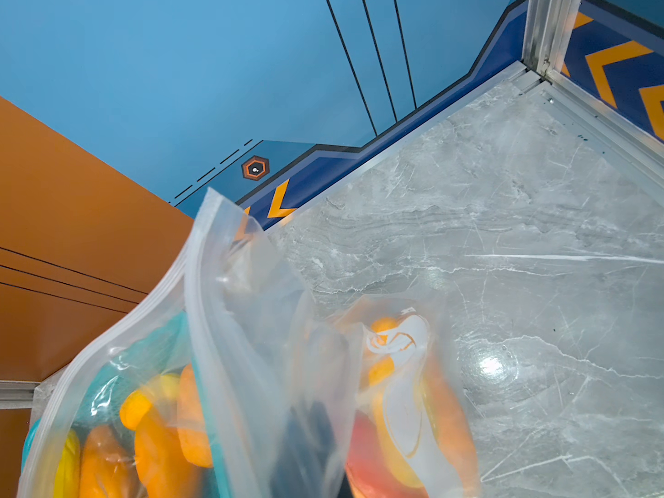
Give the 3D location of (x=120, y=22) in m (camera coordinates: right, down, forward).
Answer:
(-0.202, -0.202, 0.275)

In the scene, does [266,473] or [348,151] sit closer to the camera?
[266,473]

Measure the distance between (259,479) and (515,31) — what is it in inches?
24.09

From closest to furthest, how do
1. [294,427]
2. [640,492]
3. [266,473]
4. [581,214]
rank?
[266,473], [294,427], [640,492], [581,214]

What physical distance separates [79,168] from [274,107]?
25.6 centimetres

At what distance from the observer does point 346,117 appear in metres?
0.468

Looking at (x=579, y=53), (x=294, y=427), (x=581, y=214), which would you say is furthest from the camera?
(x=579, y=53)

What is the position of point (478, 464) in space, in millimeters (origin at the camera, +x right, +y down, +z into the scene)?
(152, 211, 339)

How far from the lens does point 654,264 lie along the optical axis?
0.347 m

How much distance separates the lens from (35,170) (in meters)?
0.338

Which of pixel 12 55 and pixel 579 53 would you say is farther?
pixel 579 53

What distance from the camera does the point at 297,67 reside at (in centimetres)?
38.1

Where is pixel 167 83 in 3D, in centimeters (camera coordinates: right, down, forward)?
(-18.6, -17.5, 33.1)

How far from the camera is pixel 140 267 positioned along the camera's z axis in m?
0.529

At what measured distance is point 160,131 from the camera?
36.8 cm

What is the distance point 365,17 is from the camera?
1.214ft

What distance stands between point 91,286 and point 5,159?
0.857 feet

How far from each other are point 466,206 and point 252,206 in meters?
0.338

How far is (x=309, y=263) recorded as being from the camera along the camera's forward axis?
0.502 m

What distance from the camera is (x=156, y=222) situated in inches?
18.48

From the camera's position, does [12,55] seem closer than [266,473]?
No

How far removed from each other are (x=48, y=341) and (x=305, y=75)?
0.686 metres

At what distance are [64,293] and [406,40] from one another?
0.663 m
